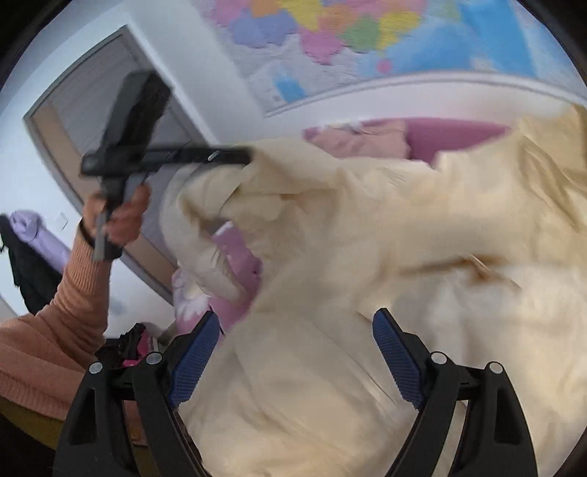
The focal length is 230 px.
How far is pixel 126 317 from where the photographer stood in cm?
125.0

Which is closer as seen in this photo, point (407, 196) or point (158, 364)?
point (158, 364)

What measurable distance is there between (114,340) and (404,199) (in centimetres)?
187.5

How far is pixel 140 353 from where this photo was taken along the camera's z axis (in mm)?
1133

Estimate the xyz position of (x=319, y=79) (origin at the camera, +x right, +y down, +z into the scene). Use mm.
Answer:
(53, -385, 391)

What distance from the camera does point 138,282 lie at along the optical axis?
124.6 centimetres

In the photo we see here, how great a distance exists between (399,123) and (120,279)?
65.05 inches

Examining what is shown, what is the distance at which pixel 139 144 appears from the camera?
0.554 feet

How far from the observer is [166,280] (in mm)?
1361

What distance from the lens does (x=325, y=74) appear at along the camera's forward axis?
368 mm

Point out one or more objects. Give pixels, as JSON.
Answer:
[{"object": "grey door", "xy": [94, 110]}, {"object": "orange sleeve", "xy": [73, 293]}, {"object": "cream garment", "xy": [403, 220]}]

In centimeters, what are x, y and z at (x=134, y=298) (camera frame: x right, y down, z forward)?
(-113.9, 33.2, 125.9)

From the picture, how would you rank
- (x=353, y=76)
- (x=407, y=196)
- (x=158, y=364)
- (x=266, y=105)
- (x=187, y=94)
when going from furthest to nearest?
(x=187, y=94), (x=266, y=105), (x=353, y=76), (x=407, y=196), (x=158, y=364)

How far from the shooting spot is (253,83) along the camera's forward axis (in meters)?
0.546

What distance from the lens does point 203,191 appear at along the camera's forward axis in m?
0.190

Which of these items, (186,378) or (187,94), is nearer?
(186,378)

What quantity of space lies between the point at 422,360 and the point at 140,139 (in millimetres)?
279

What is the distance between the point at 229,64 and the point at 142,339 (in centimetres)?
168.0
